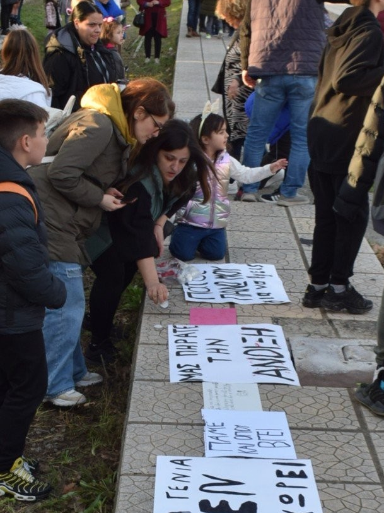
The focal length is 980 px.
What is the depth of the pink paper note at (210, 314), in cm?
579.7
